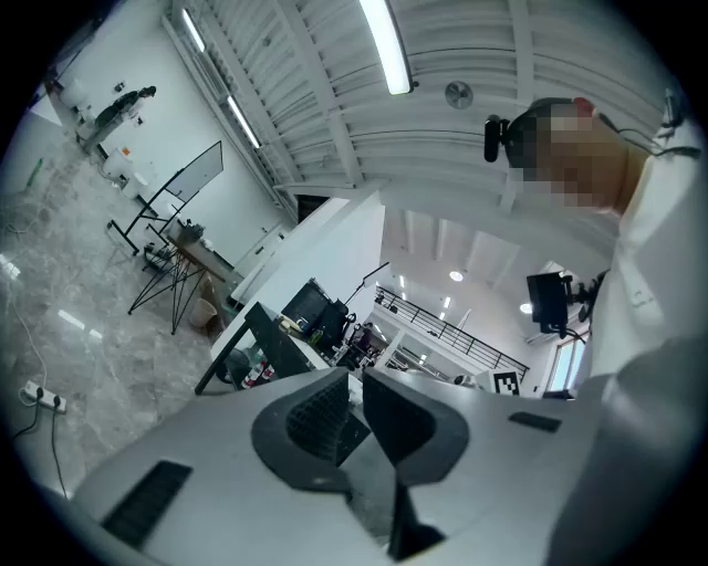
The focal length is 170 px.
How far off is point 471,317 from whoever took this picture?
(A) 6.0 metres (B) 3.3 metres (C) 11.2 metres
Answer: (A) 6.0 metres
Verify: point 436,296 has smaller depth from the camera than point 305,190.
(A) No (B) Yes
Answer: (A) No
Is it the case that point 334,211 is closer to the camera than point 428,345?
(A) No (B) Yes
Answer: (B) Yes
